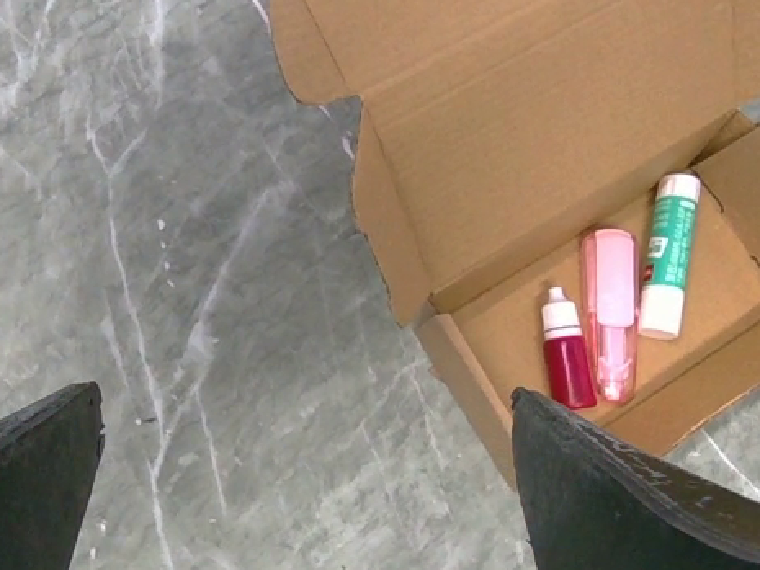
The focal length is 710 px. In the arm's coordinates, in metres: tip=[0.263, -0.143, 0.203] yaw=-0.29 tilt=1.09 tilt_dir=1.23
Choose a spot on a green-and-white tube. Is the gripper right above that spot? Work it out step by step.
Green-and-white tube: pixel (669, 249)
Spot straight below the gripper: (284, 434)
Offset right in the picture ≈ 0.185 m
Offset up in the picture ≈ 0.091 m
Picture right, in the arm's axes = (cos(yaw), sin(yaw)) = (cos(-0.29), sin(-0.29)) = (0.958, -0.286)
Picture up, in the arm's axes = (-sin(yaw), cos(yaw)) = (0.286, 0.958)
Move = offset right × picture right + offset up × picture up = 0.185 × (0.958, -0.286) + 0.091 × (0.286, 0.958) = (0.203, 0.034) m
Target = tip + move = (0.263, -0.143) + (0.203, 0.034) = (0.466, -0.109) m
Length of the move = √(0.203² + 0.034²) = 0.206 m
Lined up (within 0.02 m)? 0.206 ≥ 0.02, so no
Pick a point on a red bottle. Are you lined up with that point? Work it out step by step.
Red bottle: pixel (566, 363)
Spot straight below the gripper: (284, 434)
Offset right in the picture ≈ 0.130 m
Offset up in the picture ≈ 0.034 m
Picture right, in the arm's axes = (cos(yaw), sin(yaw)) = (cos(-0.29), sin(-0.29)) = (0.958, -0.286)
Picture up, in the arm's axes = (-sin(yaw), cos(yaw)) = (0.286, 0.958)
Move = offset right × picture right + offset up × picture up = 0.130 × (0.958, -0.286) + 0.034 × (0.286, 0.958) = (0.134, -0.005) m
Target = tip + move = (0.263, -0.143) + (0.134, -0.005) = (0.397, -0.148) m
Length of the move = √(0.134² + (-0.005)²) = 0.134 m
Lined up (within 0.02 m)? 0.134 ≥ 0.02, so no
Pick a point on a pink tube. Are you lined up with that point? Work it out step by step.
Pink tube: pixel (610, 311)
Spot straight below the gripper: (284, 434)
Offset right in the picture ≈ 0.155 m
Offset up in the picture ≈ 0.060 m
Picture right, in the arm's axes = (cos(yaw), sin(yaw)) = (cos(-0.29), sin(-0.29)) = (0.958, -0.286)
Picture up, in the arm's axes = (-sin(yaw), cos(yaw)) = (0.286, 0.958)
Move = offset right × picture right + offset up × picture up = 0.155 × (0.958, -0.286) + 0.060 × (0.286, 0.958) = (0.166, 0.013) m
Target = tip + move = (0.263, -0.143) + (0.166, 0.013) = (0.429, -0.130) m
Length of the move = √(0.166² + 0.013²) = 0.167 m
Lined up (within 0.02 m)? 0.167 ≥ 0.02, so no
